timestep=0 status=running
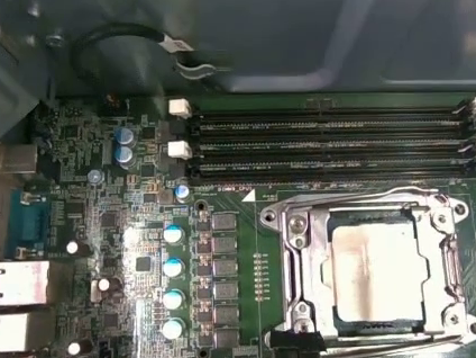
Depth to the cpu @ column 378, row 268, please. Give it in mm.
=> 201 mm
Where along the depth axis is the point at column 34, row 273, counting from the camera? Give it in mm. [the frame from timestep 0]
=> 181 mm
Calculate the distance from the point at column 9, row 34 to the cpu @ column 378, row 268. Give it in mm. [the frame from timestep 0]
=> 174 mm
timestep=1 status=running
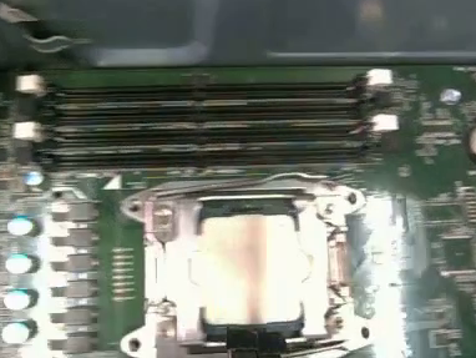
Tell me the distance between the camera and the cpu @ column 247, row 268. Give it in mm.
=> 203 mm
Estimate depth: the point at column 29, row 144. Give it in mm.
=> 199 mm
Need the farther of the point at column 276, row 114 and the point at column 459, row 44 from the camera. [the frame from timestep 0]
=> the point at column 276, row 114
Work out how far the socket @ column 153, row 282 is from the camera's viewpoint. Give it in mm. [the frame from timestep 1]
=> 203 mm
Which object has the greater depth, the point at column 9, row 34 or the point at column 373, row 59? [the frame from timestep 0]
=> the point at column 373, row 59
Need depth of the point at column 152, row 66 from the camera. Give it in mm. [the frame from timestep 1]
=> 225 mm
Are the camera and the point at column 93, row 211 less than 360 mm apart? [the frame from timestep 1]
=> yes
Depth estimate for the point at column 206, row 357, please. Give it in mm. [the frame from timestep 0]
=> 201 mm
